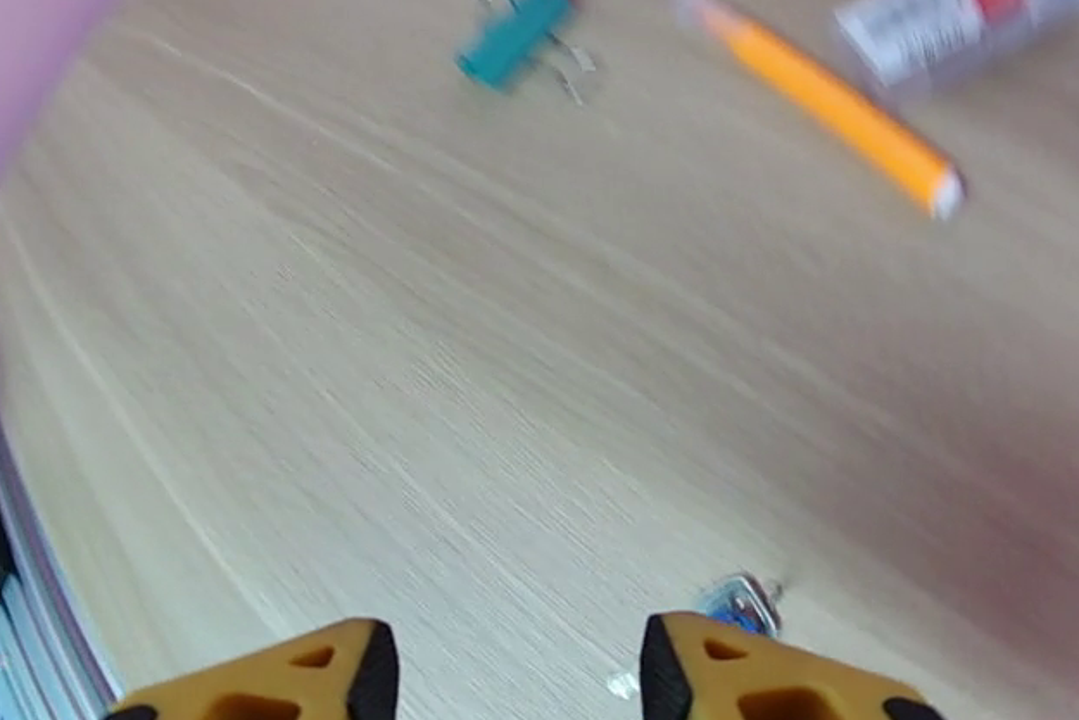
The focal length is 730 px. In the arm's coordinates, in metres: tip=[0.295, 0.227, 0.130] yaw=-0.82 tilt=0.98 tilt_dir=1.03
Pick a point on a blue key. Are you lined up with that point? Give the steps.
Blue key: at (741, 596)
Going straight down, the gripper lands at: (680, 625)
Offset right in the image ≈ 0.019 m
Offset up in the image ≈ 0.007 m
Image right, in the arm's axes = (cos(yaw), sin(yaw)) = (cos(-0.82), sin(-0.82)) = (0.682, -0.731)
Image up, in the arm's axes = (-sin(yaw), cos(yaw)) = (0.731, 0.682)
Move = offset right × image right + offset up × image up = 0.019 × (0.682, -0.731) + 0.007 × (0.731, 0.682) = (0.018, -0.009) m
Target = tip + move = (0.295, 0.227) + (0.018, -0.009) = (0.313, 0.218) m
Length of the move = √(0.018² + (-0.009)²) = 0.02012 m
Lined up (within 0.02 m)? 0.02012 ≥ 0.02, so no
